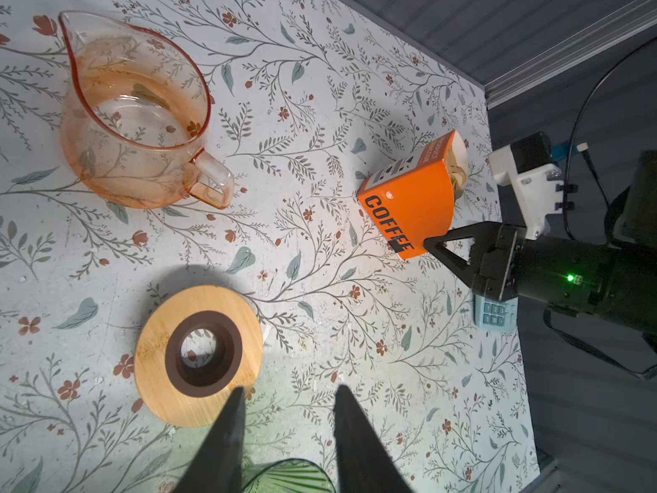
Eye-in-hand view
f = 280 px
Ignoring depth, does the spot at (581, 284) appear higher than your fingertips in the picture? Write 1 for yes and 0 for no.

1.

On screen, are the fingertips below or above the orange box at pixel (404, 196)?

In the picture, the fingertips are below the orange box at pixel (404, 196).

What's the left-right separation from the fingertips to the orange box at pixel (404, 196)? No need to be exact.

Should be 14 cm right.

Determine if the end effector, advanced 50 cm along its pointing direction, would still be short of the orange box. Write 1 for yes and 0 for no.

0

